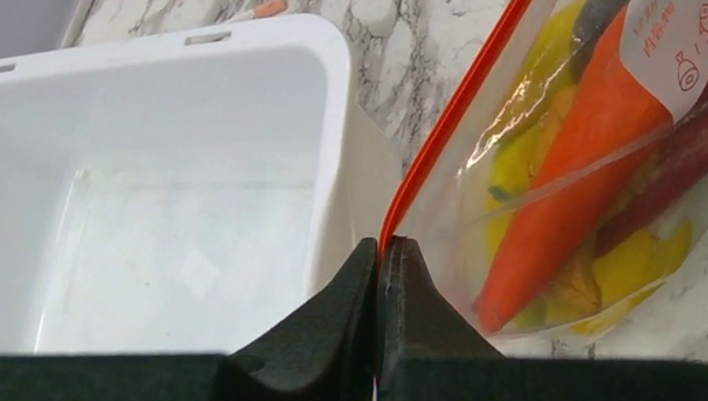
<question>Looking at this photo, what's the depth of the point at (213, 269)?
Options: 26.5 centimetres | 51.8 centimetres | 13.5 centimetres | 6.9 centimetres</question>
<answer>51.8 centimetres</answer>
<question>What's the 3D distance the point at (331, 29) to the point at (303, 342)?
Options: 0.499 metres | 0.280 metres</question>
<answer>0.280 metres</answer>
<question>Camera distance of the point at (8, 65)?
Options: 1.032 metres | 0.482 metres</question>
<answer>0.482 metres</answer>
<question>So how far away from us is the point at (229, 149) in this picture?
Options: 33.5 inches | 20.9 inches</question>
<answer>20.9 inches</answer>
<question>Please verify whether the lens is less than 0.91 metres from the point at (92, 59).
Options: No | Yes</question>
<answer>Yes</answer>
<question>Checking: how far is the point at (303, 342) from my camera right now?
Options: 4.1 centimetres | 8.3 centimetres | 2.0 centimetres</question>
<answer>8.3 centimetres</answer>
